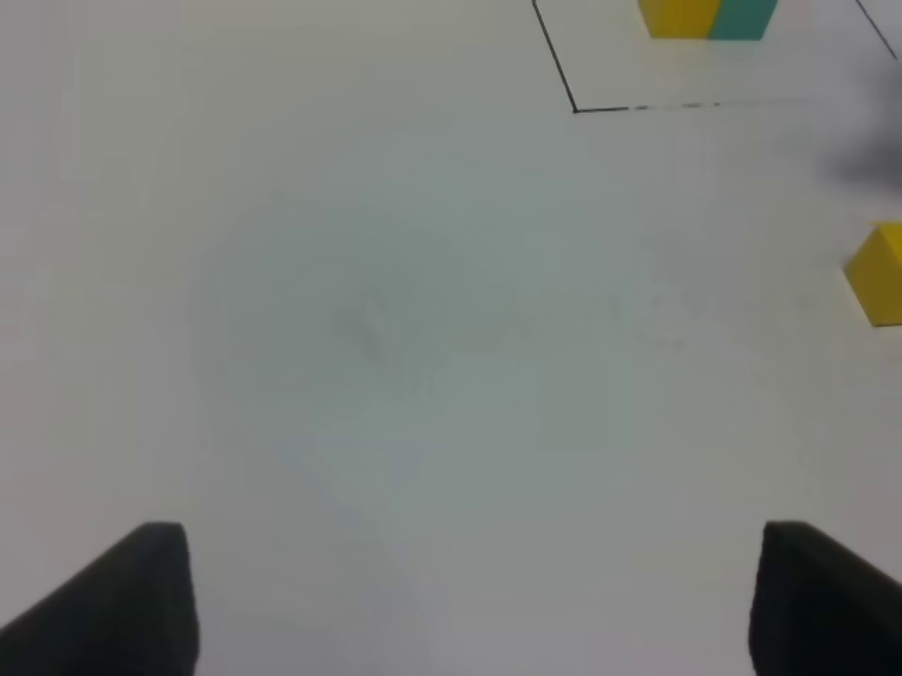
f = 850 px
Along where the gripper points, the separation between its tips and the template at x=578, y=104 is 42.6 centimeters.
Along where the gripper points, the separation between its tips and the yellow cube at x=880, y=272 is 30.7 centimeters.
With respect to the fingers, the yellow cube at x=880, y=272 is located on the right.
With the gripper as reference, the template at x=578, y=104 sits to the right.
